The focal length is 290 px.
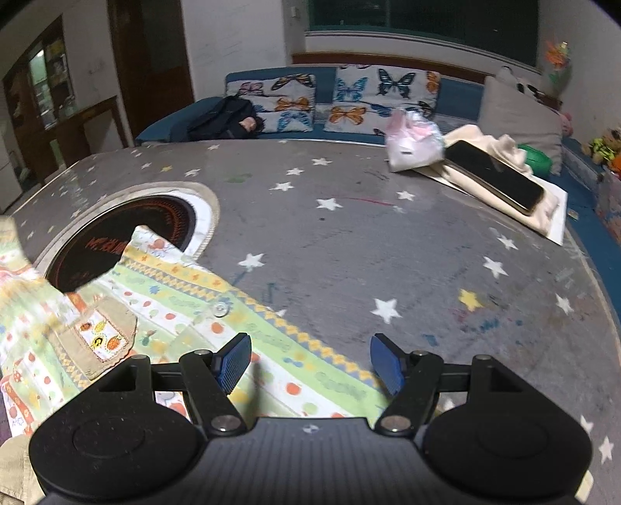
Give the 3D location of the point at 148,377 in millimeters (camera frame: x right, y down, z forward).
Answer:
(-48, 32, 72)

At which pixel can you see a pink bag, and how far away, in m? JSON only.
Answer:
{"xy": [411, 142], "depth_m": 0.357}

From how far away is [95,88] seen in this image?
186.6 centimetres

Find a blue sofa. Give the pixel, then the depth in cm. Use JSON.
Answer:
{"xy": [321, 87], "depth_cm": 152.5}

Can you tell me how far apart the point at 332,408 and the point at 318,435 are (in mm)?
116

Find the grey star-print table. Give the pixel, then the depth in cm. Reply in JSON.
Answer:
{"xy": [349, 241], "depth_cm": 28.0}

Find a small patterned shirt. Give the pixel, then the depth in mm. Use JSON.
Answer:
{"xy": [186, 307], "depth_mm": 219}

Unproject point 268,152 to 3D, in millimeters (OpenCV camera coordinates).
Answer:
(-70, -198, 463)

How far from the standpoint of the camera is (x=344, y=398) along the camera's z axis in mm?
162

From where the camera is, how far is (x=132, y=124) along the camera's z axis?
2.170 m

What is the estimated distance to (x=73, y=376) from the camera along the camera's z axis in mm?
159

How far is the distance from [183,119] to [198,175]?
4.169ft

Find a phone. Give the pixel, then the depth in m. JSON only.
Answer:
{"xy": [493, 179], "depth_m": 0.331}

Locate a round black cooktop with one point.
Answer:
(128, 237)

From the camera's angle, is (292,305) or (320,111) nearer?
(292,305)

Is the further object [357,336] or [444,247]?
[444,247]

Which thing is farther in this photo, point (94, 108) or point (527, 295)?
point (94, 108)

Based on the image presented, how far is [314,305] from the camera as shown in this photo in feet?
0.738

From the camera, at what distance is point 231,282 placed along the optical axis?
9.75 inches

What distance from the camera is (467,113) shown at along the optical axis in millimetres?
1373

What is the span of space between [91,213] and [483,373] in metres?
0.536

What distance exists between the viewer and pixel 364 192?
0.349 metres

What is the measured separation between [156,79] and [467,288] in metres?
2.862
